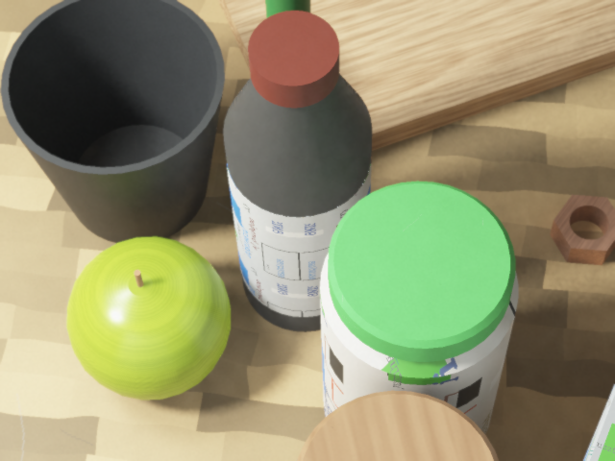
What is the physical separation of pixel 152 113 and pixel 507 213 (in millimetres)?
162

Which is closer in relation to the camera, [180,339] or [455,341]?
[455,341]

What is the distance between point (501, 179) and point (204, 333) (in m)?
0.161

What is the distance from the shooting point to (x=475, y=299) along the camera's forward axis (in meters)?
0.490

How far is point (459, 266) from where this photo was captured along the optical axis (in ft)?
1.627

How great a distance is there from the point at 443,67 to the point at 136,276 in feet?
0.614

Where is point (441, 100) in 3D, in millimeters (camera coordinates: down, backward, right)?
(-57, -664, 59)

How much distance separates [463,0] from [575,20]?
0.051 m

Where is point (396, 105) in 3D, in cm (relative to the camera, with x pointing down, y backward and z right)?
(-5.5, -66.3, 3.9)

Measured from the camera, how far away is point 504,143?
669 mm

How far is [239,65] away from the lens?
69.2cm

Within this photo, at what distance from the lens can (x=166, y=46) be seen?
62.8cm

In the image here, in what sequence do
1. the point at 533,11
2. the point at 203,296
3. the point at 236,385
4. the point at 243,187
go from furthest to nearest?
the point at 533,11 > the point at 236,385 > the point at 203,296 > the point at 243,187

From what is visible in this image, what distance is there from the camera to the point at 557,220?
634 millimetres

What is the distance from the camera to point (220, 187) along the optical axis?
0.661m

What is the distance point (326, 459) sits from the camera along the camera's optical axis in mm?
488
